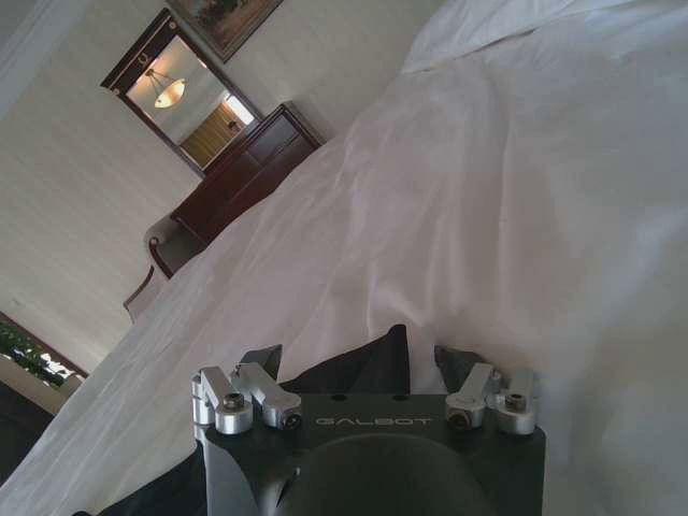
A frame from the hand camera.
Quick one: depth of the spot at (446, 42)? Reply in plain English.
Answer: The depth is 850 millimeters.
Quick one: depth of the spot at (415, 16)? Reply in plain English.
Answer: The depth is 3020 millimeters.
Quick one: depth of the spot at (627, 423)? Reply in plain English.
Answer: The depth is 112 millimeters.
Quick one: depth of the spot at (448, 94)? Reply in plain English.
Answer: The depth is 583 millimeters.
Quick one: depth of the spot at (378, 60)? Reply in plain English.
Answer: The depth is 3129 millimeters.
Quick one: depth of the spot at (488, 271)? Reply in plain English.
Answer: The depth is 189 millimeters.
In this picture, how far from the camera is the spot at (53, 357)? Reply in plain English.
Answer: Around 4105 millimeters.
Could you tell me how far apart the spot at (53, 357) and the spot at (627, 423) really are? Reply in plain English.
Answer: roughly 5013 millimeters
